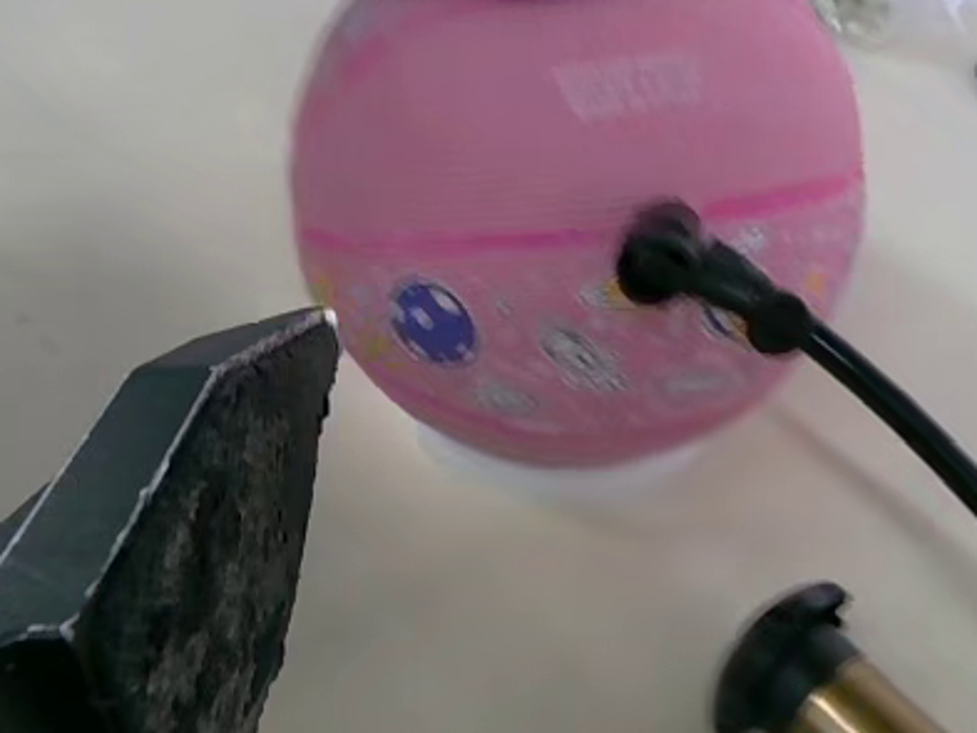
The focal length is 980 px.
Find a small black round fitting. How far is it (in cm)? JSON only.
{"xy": [789, 654], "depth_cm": 24.5}
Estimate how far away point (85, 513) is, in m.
0.06
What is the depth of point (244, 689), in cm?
7.6
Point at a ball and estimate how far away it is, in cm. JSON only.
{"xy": [486, 135], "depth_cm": 24.3}
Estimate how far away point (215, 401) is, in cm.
7.3
